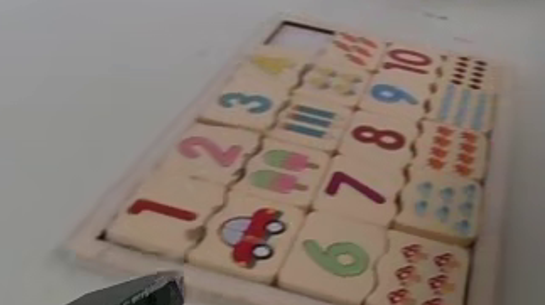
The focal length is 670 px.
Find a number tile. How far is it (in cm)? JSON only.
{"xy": [336, 251], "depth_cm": 20.8}
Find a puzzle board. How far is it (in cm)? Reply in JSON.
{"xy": [324, 192], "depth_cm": 23.0}
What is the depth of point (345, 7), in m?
0.370
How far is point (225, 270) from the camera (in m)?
0.196
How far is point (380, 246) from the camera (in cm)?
21.3
